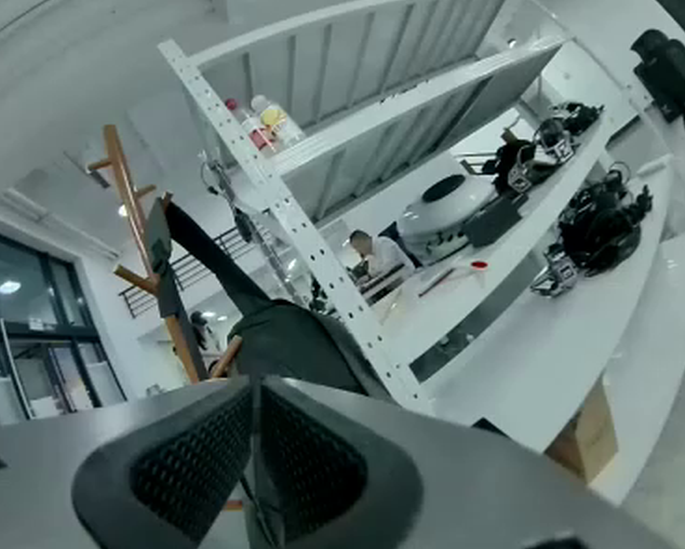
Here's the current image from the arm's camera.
From the look of it, point (149, 47) is 41.8 in from the camera.
The distance between the lens and point (123, 15) is 31.0 in.
In terms of distance to the camera, between point (64, 10) and point (19, 142) the larger belongs to point (19, 142).
Measured from the camera, the farther of point (108, 90) and point (80, 56) is point (108, 90).
The vector from point (123, 15) to point (19, 142) has a length of 40.6 in.
The range from the camera to point (233, 21) is 46.6 in.
